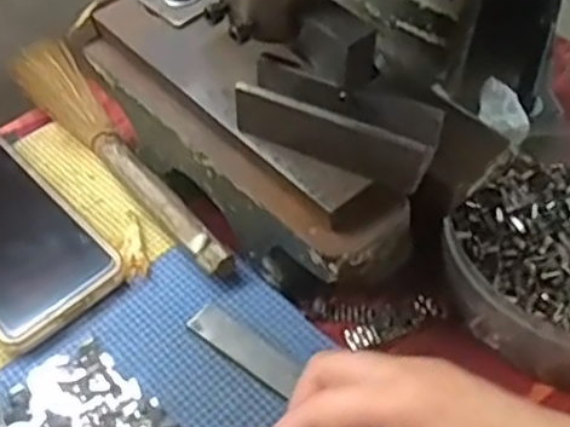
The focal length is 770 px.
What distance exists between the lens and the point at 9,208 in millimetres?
424

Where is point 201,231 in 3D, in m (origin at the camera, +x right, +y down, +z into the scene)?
(-0.045, 0.010, 0.406)

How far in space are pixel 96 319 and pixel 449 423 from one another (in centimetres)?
19.5

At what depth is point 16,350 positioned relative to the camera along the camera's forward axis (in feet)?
1.241

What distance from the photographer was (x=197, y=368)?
0.376 meters

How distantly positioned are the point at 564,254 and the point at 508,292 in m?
0.033

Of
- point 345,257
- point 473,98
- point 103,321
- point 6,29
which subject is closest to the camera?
point 345,257

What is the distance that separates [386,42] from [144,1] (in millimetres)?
140

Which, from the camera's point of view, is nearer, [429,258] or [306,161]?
[306,161]

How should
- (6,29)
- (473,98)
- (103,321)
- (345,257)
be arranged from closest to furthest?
(345,257) < (103,321) < (473,98) < (6,29)

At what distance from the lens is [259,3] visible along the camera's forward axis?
34.3cm

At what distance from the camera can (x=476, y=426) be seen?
276 millimetres

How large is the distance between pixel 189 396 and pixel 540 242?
7.60 inches

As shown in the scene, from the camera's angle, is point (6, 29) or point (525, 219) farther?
point (6, 29)

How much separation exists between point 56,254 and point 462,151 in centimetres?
22.2

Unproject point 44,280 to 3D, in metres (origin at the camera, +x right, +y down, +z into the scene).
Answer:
(-0.127, 0.035, 0.396)

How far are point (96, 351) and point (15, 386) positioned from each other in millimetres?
43

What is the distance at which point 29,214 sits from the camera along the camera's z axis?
42.2 centimetres

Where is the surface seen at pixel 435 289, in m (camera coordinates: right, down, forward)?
(0.077, 0.040, 0.407)

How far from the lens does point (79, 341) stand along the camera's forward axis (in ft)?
1.254

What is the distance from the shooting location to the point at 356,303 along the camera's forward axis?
0.418 metres

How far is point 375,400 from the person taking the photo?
28.8 centimetres
